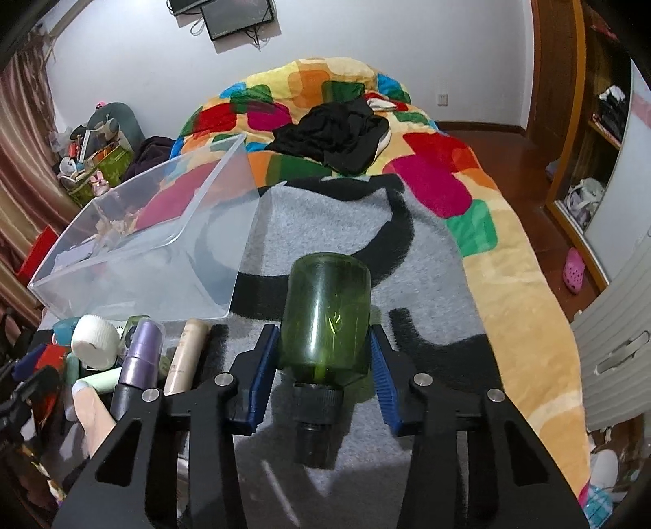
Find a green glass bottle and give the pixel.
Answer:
(328,318)

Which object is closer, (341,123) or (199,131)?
(341,123)

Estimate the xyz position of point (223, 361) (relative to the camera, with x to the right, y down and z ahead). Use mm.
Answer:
(-58, 55, 135)

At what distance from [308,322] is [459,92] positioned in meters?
2.093

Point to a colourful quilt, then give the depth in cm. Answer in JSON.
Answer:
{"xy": [448, 183], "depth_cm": 39.3}

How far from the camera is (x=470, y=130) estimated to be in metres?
1.514

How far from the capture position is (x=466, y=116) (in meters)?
1.464

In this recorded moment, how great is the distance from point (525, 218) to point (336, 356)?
1.302 metres

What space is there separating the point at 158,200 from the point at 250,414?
0.281 metres

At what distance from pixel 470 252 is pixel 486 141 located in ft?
5.644

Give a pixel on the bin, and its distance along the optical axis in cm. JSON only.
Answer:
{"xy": [134, 261], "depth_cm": 11.2}

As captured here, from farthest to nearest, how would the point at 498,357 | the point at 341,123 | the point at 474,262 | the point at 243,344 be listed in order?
the point at 341,123
the point at 474,262
the point at 498,357
the point at 243,344

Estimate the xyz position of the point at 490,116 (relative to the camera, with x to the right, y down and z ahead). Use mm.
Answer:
(1411, -1271, 1433)

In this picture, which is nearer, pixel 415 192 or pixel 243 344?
pixel 243 344

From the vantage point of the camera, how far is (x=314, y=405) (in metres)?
0.091

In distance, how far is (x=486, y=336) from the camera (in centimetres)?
11.8

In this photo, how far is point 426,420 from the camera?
5.7cm

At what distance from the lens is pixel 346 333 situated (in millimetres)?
101

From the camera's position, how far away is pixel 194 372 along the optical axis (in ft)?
0.408

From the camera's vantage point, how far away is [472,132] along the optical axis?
1481 mm
